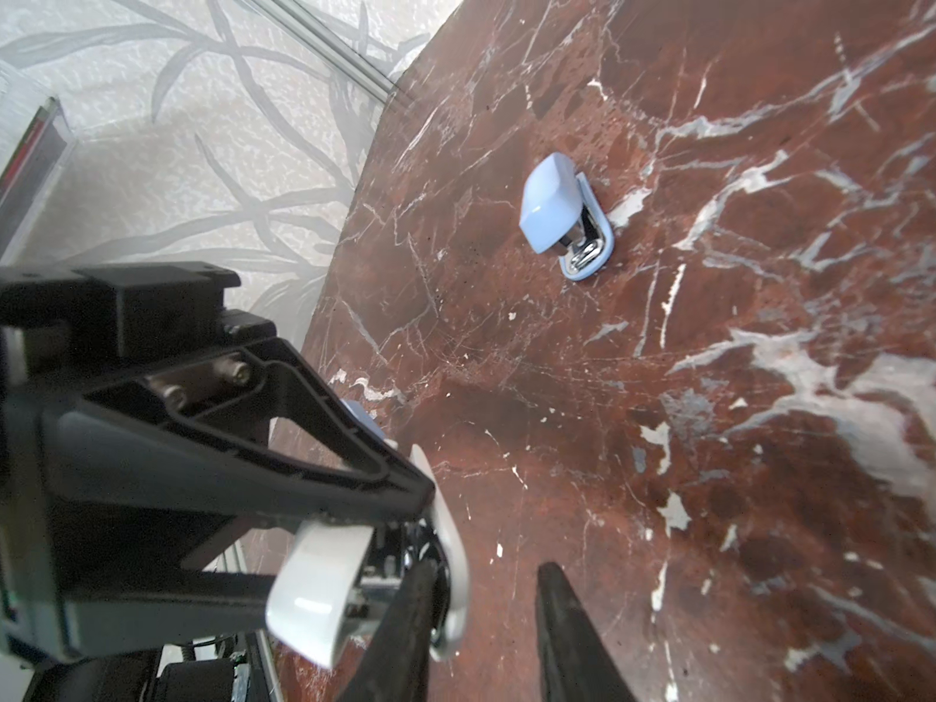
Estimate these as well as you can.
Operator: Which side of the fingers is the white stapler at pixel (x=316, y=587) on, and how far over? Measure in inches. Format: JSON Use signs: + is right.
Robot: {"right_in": -1.3}
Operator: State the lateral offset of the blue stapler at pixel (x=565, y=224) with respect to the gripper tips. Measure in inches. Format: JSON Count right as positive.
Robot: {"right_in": 1.5}
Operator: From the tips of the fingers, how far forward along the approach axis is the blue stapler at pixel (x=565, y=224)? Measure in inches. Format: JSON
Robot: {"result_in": 4.4}
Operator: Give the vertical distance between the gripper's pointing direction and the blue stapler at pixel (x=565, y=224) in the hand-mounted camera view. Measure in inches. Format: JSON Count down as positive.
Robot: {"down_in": -2.3}
